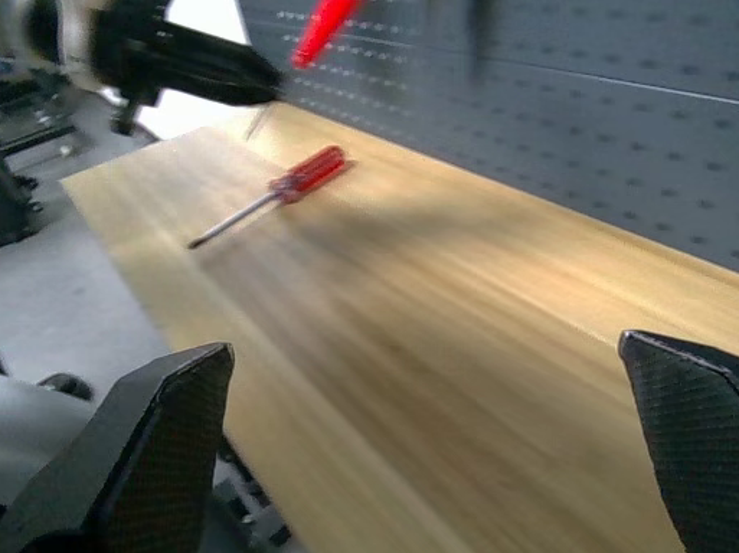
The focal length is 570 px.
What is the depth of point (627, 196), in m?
0.375
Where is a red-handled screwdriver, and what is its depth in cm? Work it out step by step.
Pixel: (306, 177)
Edges: (194, 248), (343, 153)
Size in pixels = sqrt((343 - 194)**2 + (248 - 153)**2) = 177 px
True size ~ 16.7 cm
Distance from the camera = focal length * true size / size in pixels = 570 * 16.7 / 177 = 53.8 cm
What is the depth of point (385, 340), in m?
0.351
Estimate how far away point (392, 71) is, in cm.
51.5
